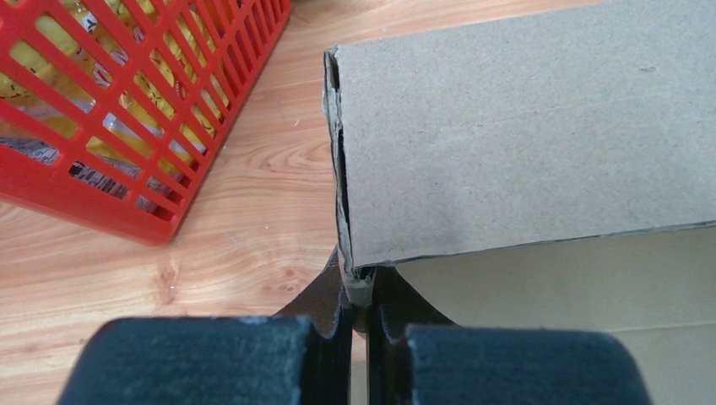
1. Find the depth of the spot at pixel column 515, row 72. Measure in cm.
8.0 cm
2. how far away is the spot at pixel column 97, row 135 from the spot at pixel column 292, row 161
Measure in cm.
13.5 cm
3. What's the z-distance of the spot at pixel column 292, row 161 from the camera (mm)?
294 mm
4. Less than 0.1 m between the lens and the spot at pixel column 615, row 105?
yep
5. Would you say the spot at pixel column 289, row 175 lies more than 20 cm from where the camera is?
yep
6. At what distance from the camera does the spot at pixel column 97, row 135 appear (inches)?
7.2 in
